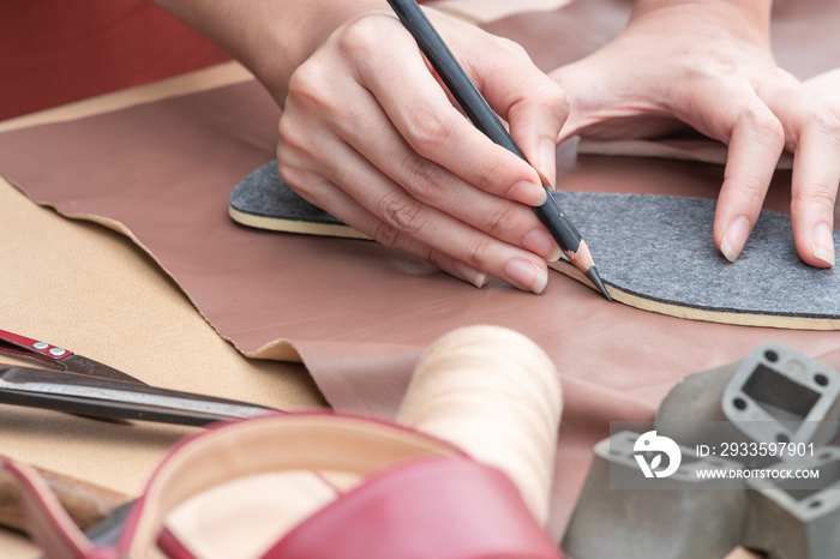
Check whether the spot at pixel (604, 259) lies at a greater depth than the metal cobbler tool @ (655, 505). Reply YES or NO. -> YES
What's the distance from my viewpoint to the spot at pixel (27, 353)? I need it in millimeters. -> Around 478 mm.
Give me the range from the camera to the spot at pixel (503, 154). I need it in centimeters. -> I'd say 49.6 cm.
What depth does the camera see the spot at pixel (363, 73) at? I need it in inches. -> Estimated at 20.1 in.
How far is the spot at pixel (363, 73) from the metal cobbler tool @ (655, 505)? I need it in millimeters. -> About 227 mm.
